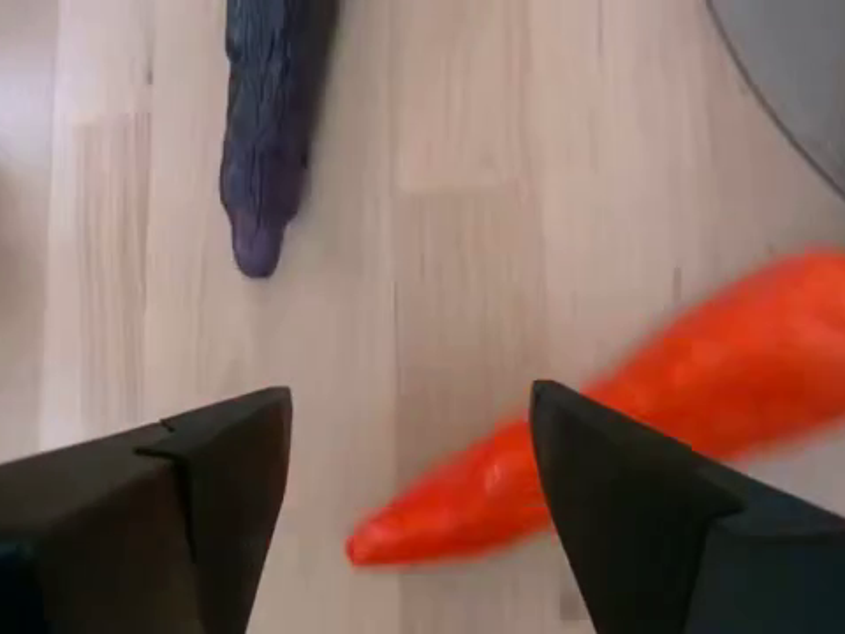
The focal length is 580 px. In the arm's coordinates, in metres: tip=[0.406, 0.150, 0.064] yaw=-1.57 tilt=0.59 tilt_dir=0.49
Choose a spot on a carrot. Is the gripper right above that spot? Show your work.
Carrot: pixel (782, 354)
Going straight down, the gripper lands at: (453, 410)
Offset right in the image ≈ 0.079 m
Offset up in the image ≈ 0.014 m
Image right, in the arm's axes = (cos(yaw), sin(yaw)) = (cos(-1.57), sin(-1.57)) = (0.001, -1.000)
Image up, in the arm's axes = (-sin(yaw), cos(yaw)) = (1.000, 0.001)
Move = offset right × image right + offset up × image up = 0.079 × (0.001, -1.000) + 0.014 × (1.000, 0.001) = (0.014, -0.079) m
Goal = tip + move = (0.406, 0.150) + (0.014, -0.079) = (0.420, 0.071) m
Length of the move = √(0.014² + (-0.079)²) = 0.080 m
Lined up (within 0.02 m)? 0.080 ≥ 0.02, so no
